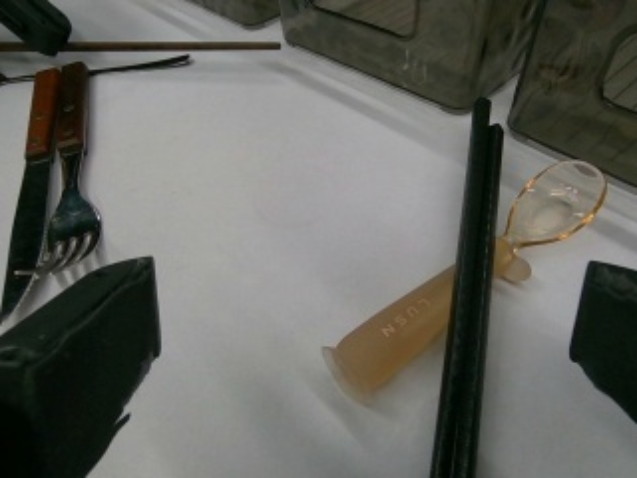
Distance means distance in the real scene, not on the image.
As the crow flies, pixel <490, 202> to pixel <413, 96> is 10 cm.
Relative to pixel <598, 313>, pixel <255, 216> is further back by 11 cm.
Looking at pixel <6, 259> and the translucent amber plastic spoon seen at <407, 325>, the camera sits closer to the translucent amber plastic spoon seen at <407, 325>.
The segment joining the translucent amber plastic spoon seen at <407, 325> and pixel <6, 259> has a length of 18 cm.
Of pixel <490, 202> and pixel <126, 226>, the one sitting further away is pixel <126, 226>.
